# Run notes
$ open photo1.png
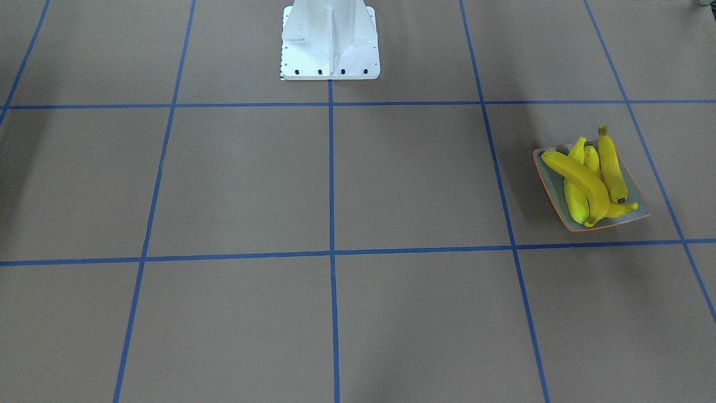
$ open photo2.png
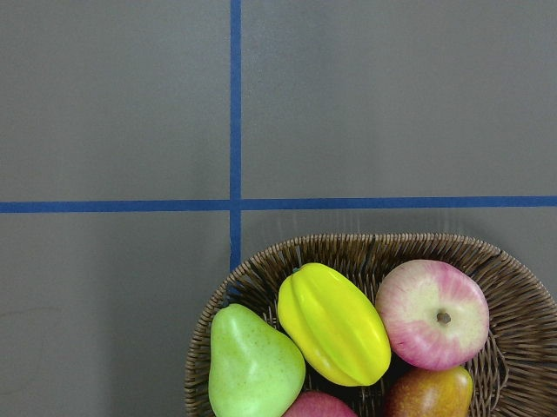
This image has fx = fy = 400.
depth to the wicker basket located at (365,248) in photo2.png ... 33.6 cm
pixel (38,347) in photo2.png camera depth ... 35.1 cm
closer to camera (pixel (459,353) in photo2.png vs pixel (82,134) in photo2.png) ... pixel (459,353) in photo2.png
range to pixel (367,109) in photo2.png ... 38.2 cm
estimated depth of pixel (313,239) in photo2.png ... 32.9 cm
